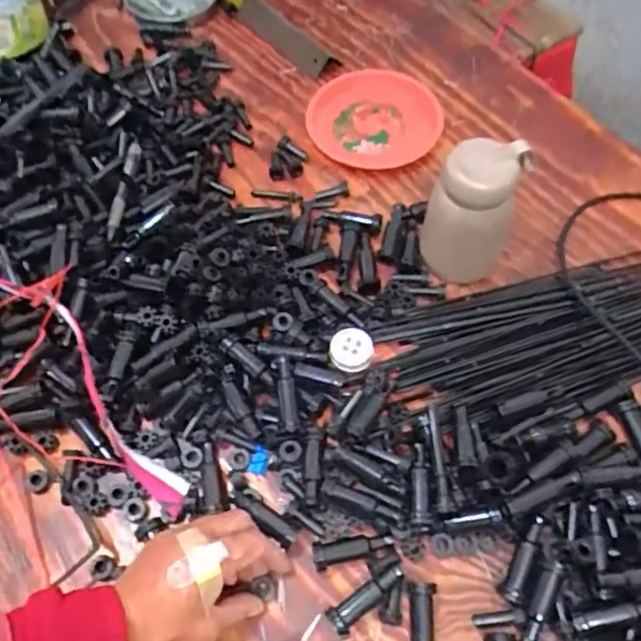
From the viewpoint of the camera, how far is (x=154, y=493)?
530 millimetres

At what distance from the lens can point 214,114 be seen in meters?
0.77

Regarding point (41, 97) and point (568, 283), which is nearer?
point (568, 283)

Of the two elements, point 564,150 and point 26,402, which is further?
point 564,150

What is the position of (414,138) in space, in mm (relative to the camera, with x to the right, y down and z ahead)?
(117, -228, 770)

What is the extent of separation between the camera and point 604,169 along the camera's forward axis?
0.72 metres

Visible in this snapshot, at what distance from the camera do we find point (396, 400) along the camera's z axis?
56.6 centimetres

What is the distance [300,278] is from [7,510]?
1.113 feet

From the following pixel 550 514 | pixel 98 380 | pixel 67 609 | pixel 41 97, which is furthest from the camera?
pixel 41 97

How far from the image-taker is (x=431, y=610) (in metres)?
0.47

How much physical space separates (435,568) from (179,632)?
0.21 metres

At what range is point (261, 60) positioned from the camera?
847 mm

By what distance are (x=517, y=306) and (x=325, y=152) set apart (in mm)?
310

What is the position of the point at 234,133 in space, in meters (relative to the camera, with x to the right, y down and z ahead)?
(-0.104, -0.227, 0.749)

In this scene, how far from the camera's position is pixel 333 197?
2.313 ft

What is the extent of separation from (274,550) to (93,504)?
6.57 inches

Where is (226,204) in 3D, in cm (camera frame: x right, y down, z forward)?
(-10.7, -13.1, 70.0)

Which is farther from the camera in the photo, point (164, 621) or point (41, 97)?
point (41, 97)

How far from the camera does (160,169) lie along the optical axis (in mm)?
702

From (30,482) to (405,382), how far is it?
34.6 centimetres

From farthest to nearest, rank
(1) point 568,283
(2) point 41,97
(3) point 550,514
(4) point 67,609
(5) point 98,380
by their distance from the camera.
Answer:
(2) point 41,97 > (1) point 568,283 > (5) point 98,380 > (3) point 550,514 > (4) point 67,609

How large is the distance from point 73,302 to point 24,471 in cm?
16.1

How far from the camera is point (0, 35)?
780 millimetres
